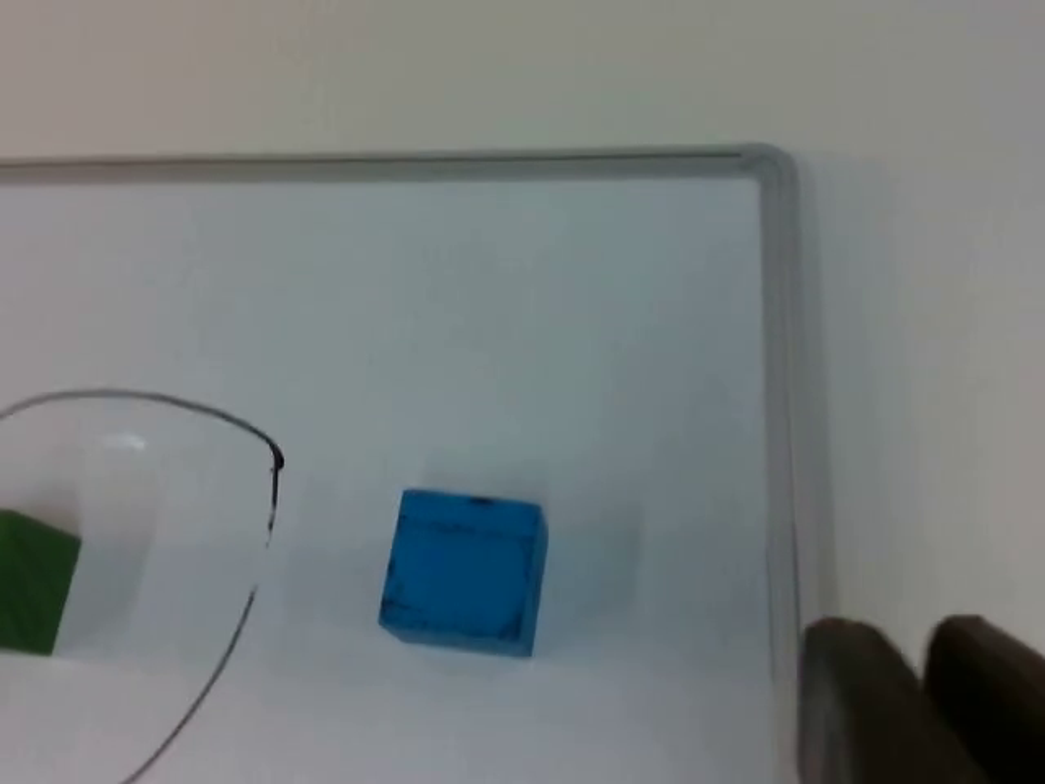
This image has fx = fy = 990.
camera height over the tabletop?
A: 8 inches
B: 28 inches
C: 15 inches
C
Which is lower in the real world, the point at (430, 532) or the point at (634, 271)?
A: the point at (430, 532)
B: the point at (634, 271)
B
